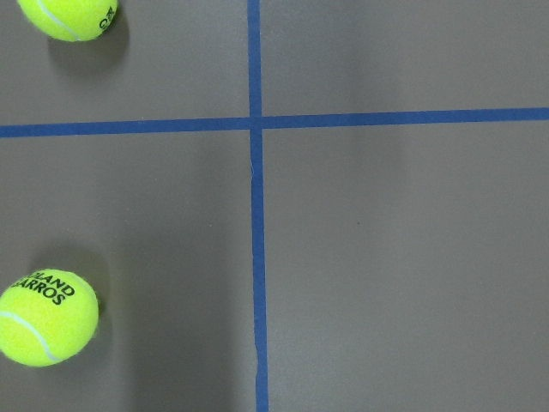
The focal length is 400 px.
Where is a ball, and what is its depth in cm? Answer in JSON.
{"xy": [50, 308], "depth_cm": 26.8}
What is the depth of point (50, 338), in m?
0.265
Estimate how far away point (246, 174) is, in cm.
32.5
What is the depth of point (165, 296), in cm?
32.6
